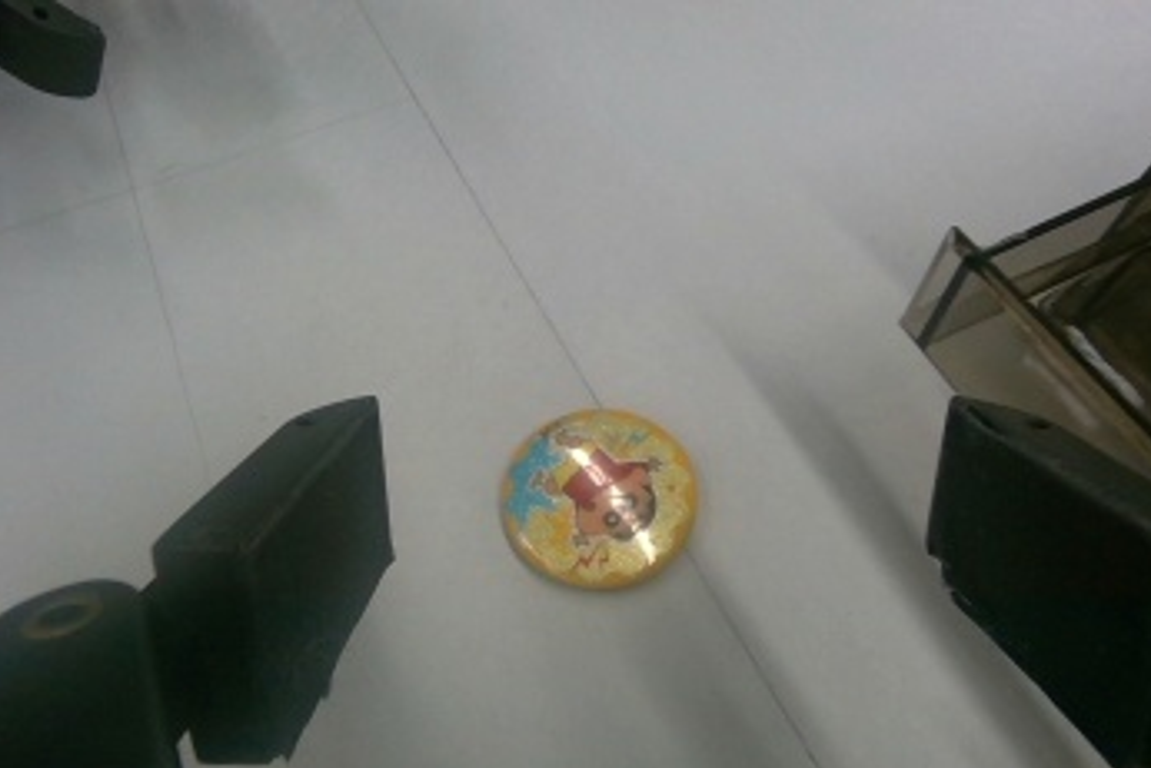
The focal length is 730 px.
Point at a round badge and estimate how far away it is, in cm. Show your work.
Location: (597, 487)
Edges: (503, 498), (696, 498)
Apparent size = 696 − 503 = 193 px
Actual size ≈ 4.3 cm
Distance from the camera = focal length × actual size ÷ apparent size = 730 × 4.3 ÷ 193 = 16.3 cm
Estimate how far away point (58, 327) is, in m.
0.19
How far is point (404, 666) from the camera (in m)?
0.15
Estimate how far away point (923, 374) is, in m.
0.18
